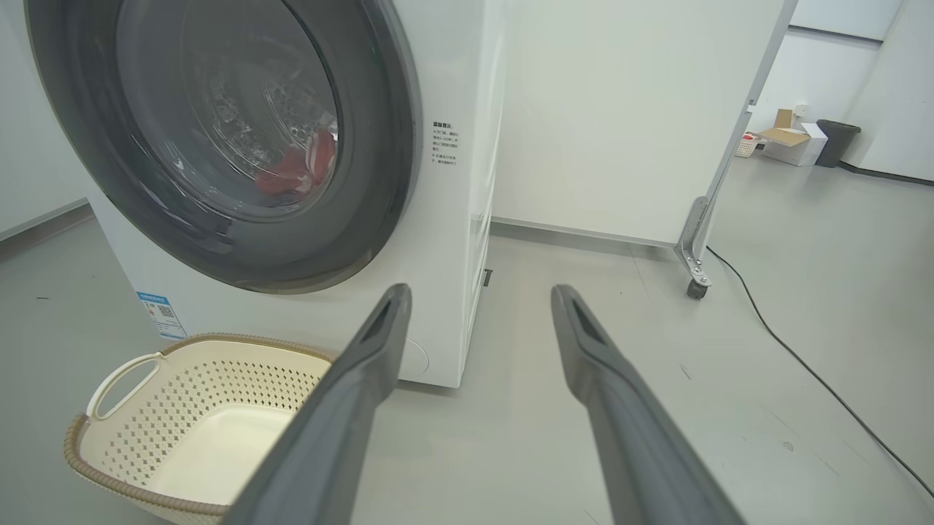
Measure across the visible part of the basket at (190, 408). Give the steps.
Physical size ≈ 23.6 cm
Opposite edges: (127, 498), (242, 336)
Size in pixels = √((242 - 127)² + (498 - 336)²) = 199 px
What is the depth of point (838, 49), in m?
2.139
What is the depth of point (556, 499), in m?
0.495
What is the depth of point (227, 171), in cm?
51.5
